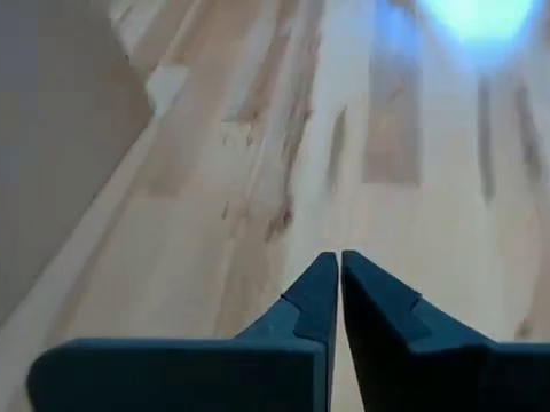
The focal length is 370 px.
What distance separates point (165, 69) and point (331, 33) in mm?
178

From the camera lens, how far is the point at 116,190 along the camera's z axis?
307mm

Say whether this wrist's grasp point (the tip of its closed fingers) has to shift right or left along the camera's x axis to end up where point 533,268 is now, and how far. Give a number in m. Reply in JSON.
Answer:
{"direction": "right", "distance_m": 0.146}

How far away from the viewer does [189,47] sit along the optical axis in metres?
0.407

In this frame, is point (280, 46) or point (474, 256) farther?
point (280, 46)

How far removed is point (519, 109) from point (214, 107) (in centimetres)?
26.5

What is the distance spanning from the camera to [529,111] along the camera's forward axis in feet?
0.964

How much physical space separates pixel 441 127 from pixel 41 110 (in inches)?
11.57

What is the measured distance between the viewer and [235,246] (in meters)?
0.262

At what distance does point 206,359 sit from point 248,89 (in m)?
0.344

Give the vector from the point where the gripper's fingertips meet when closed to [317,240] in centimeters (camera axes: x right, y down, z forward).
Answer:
(1.3, 0.4, 14.7)

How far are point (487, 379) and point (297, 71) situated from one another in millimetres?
359

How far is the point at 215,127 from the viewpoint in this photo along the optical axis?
33.2cm

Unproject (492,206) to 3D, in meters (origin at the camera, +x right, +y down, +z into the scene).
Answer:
(0.153, 0.000, 0.251)

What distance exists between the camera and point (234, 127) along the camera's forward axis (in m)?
0.329

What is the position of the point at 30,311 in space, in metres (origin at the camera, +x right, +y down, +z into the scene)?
(-0.164, 0.071, 0.257)

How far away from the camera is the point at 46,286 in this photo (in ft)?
0.873

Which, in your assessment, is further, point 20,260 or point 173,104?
point 173,104

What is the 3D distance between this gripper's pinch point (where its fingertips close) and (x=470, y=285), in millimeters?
158

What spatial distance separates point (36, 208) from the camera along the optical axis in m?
0.261

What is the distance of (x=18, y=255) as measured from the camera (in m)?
0.256

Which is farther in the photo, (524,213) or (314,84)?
(314,84)

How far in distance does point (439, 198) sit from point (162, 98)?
0.268m

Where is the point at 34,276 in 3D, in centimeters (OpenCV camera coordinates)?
(-16.9, 5.0, 27.0)

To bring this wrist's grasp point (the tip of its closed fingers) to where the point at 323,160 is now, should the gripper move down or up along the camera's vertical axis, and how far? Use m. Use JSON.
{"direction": "up", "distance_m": 0.056}
